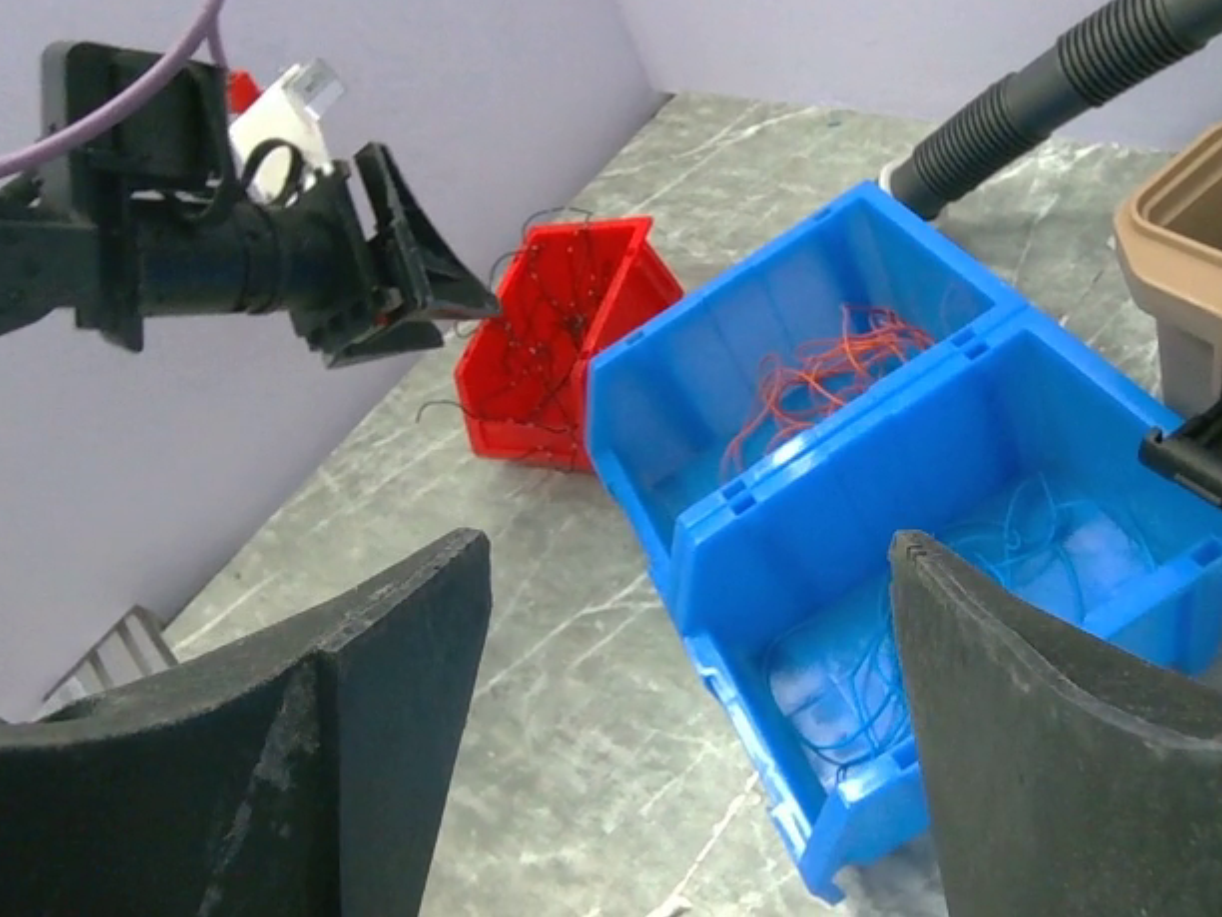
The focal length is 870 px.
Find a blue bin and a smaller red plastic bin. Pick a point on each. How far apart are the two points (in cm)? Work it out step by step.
Blue bin: pixel (863, 256), depth ≈ 54.6 cm
Smaller red plastic bin: pixel (564, 296), depth ≈ 69.7 cm
Offset in the image plane ≈ 21.6 cm
Depth offset = 69.7 − 54.6 = 15.1 cm
Distance = √(offset in the image plane² + depth offset²) = √(21.6² + 15.1²) = 26.4 cm
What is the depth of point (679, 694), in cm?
49.8
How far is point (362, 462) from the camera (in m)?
0.74
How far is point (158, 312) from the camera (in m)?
0.41
